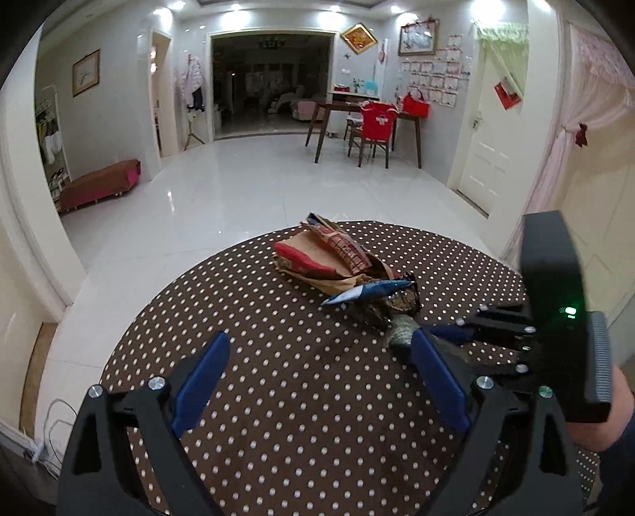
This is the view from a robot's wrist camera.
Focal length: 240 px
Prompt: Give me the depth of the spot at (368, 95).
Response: 358cm

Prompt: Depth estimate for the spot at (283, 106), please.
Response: 458cm

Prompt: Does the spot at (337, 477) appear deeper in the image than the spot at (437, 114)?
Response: nope

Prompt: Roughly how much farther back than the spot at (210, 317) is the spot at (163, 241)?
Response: 125cm

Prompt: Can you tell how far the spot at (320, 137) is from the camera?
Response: 259cm

